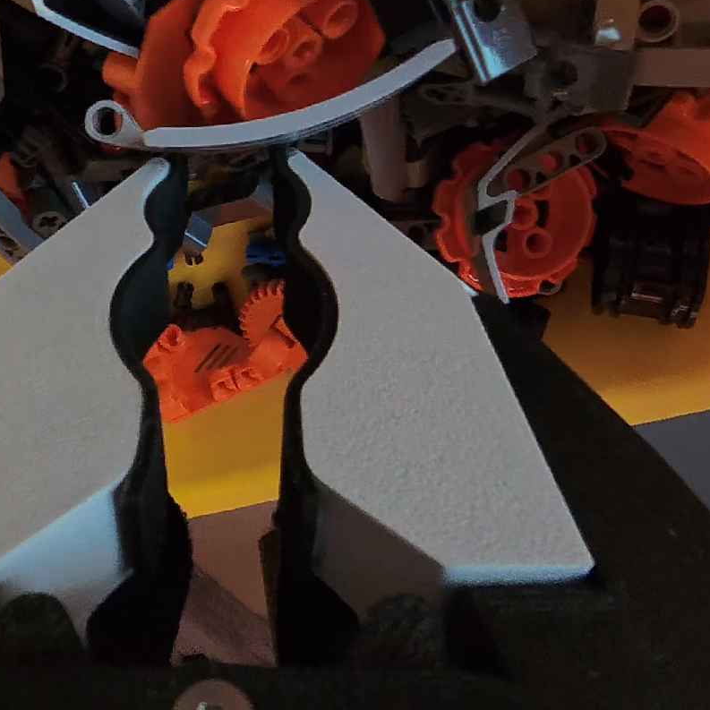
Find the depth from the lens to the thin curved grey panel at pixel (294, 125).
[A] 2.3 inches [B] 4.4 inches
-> [B] 4.4 inches
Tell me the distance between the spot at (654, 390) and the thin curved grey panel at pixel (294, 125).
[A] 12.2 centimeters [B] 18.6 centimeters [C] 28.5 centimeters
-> [A] 12.2 centimeters
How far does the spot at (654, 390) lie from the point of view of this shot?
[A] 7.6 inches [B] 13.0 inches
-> [A] 7.6 inches
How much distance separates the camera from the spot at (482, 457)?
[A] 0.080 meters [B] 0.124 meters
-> [A] 0.080 meters
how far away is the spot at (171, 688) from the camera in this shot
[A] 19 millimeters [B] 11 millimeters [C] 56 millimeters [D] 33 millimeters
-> [C] 56 millimeters
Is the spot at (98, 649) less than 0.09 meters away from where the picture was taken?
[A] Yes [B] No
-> [B] No
